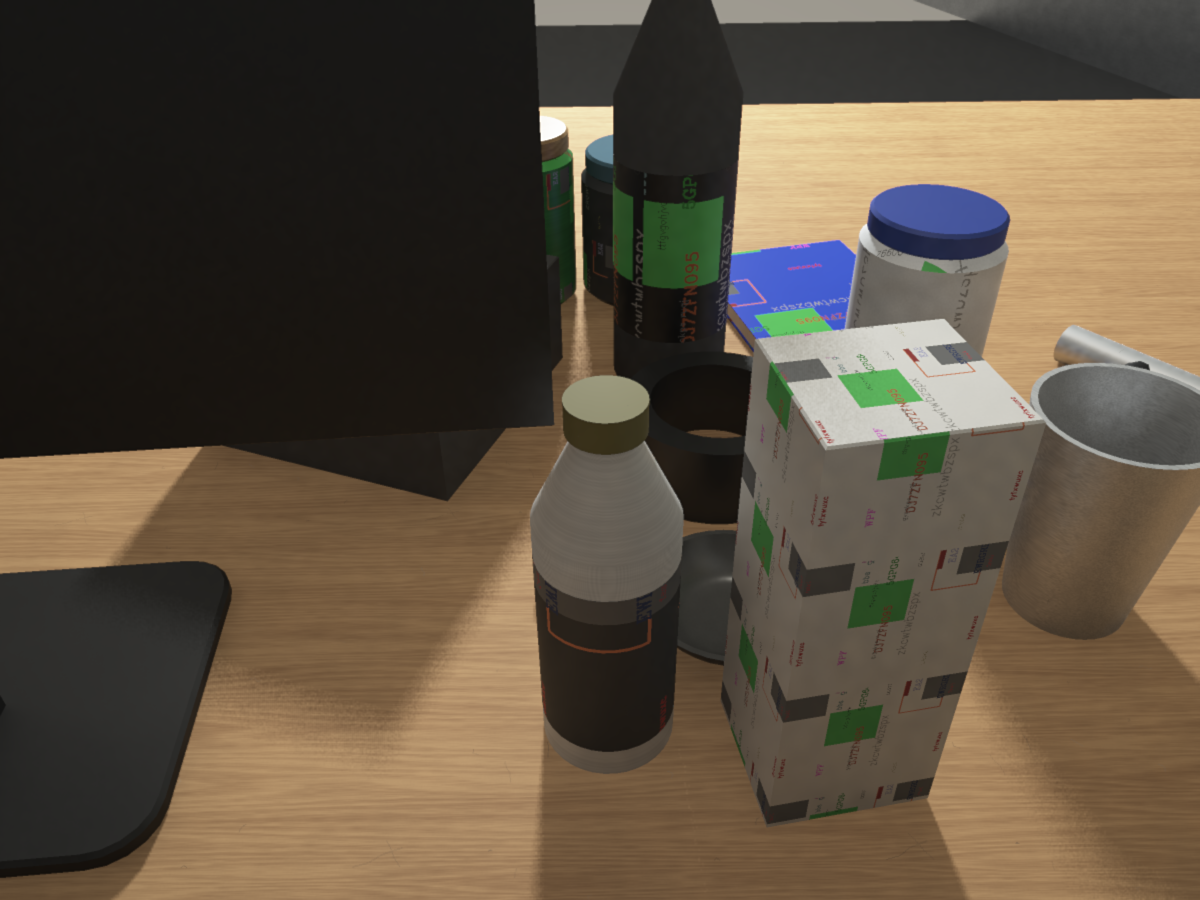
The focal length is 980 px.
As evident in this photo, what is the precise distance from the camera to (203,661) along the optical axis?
1.487 feet

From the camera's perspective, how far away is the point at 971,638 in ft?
1.13

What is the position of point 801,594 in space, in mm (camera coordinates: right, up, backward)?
(65, -47, -315)

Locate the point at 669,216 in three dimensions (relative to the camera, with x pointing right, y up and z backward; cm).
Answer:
(4.1, 13.8, -57.4)

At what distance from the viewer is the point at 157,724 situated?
42.3cm

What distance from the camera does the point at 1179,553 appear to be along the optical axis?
51.9 cm

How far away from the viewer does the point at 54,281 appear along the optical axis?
0.32 meters

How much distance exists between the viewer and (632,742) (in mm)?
403

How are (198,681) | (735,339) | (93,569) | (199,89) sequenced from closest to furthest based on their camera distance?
1. (199,89)
2. (198,681)
3. (93,569)
4. (735,339)

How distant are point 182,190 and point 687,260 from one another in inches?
13.40

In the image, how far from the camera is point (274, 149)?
0.30 m

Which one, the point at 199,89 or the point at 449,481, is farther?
the point at 449,481

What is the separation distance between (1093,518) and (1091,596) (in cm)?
4.9

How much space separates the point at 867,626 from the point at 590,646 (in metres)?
0.10

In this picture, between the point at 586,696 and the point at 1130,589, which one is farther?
the point at 1130,589

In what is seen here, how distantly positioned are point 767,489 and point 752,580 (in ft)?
0.16

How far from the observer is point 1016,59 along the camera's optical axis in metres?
4.12
